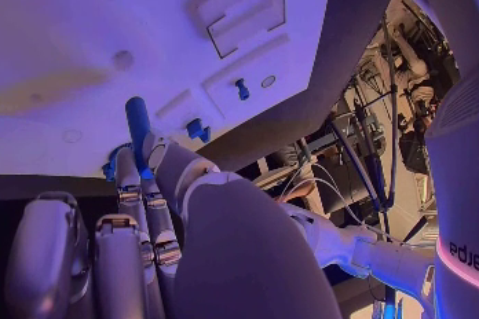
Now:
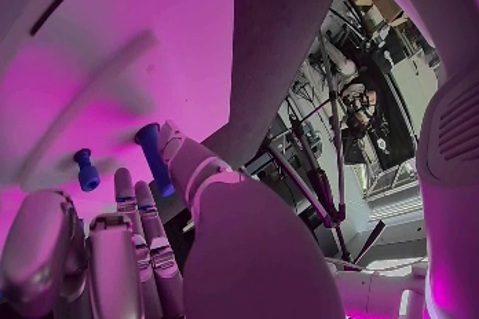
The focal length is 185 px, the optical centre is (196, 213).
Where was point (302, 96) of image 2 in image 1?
[371, 86]
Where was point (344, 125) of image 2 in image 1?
[411, 127]
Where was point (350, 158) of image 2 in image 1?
[413, 165]
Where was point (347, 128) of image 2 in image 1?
[413, 131]
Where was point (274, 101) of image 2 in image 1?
[340, 81]
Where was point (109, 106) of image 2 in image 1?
[260, 62]
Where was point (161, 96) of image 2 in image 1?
[280, 64]
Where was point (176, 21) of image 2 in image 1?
[296, 32]
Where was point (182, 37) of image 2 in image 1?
[296, 38]
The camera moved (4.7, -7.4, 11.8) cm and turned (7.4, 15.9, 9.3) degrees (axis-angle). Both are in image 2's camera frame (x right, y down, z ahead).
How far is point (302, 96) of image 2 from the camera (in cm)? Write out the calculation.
Same point in image 1: (371, 86)
Lens distortion: too large to triangulate
Depth by eye ≈ 223.4 cm
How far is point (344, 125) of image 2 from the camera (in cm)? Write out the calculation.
Same point in image 1: (411, 127)
Lens distortion: too large to triangulate
Depth by eye ≈ 198.6 cm
